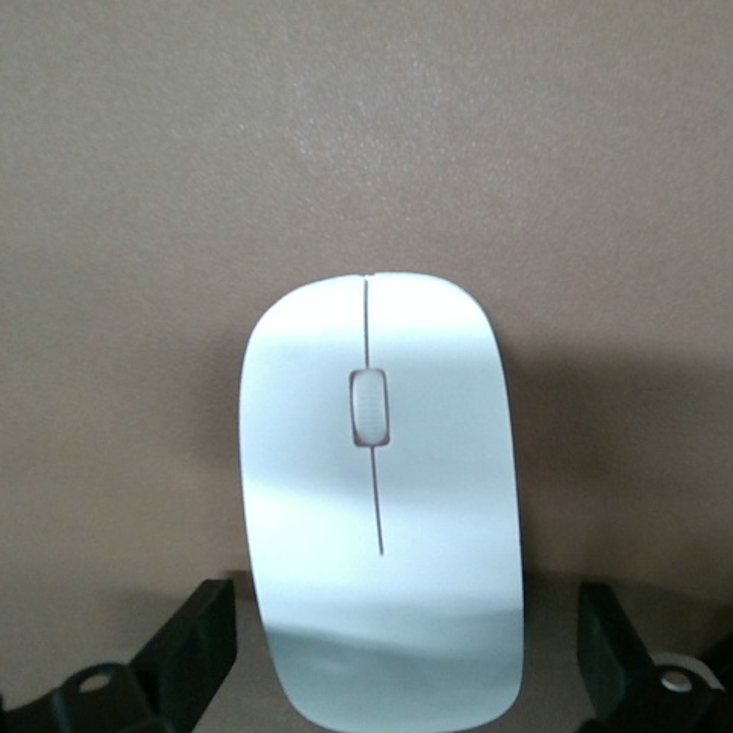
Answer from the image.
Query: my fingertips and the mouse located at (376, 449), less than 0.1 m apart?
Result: Yes
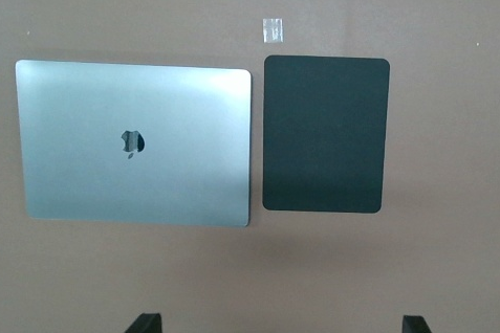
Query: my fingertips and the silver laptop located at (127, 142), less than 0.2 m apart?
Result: No
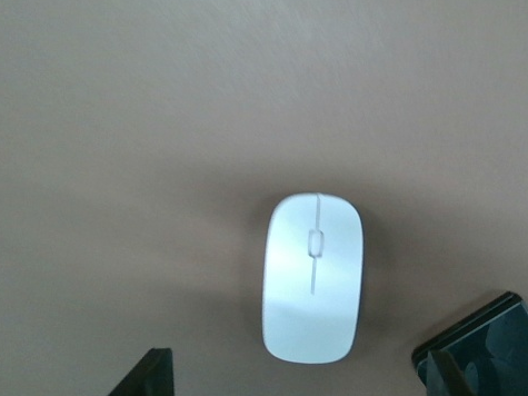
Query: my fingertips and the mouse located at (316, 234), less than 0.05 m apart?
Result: No
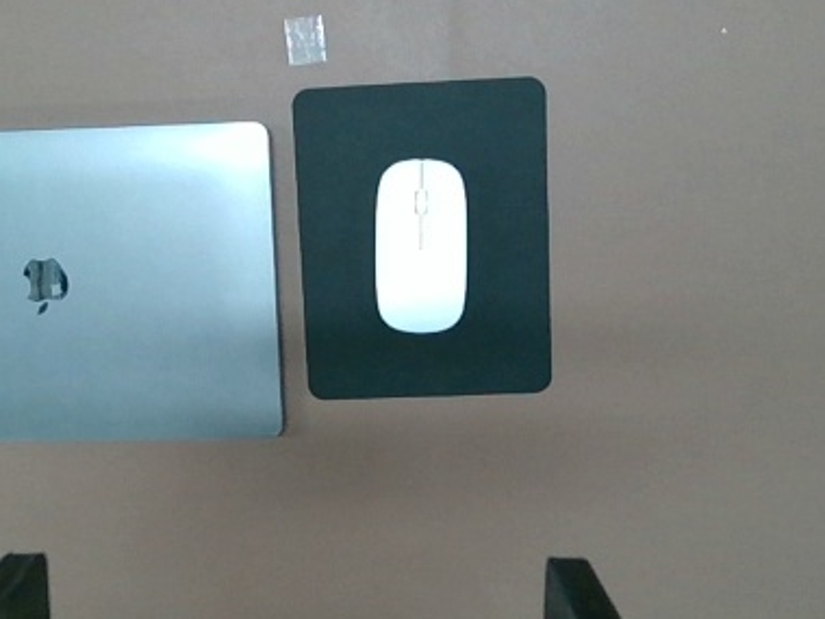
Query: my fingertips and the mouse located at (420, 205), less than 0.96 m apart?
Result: Yes
